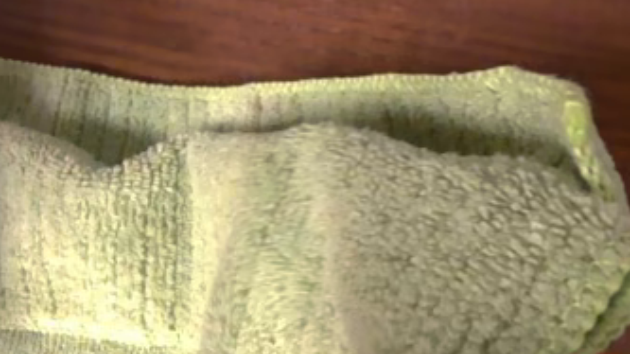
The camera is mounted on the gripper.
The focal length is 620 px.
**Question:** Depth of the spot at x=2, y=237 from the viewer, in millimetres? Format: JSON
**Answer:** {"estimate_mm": 195}

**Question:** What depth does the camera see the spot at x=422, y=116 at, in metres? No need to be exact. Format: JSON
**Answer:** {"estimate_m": 0.18}

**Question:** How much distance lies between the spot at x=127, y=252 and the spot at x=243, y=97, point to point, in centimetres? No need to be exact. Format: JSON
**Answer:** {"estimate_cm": 6}

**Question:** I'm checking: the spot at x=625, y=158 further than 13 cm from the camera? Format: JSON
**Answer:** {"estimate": true}

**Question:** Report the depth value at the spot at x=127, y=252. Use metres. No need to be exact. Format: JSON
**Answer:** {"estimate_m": 0.18}

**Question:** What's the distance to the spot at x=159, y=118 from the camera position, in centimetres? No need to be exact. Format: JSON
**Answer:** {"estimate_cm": 21}

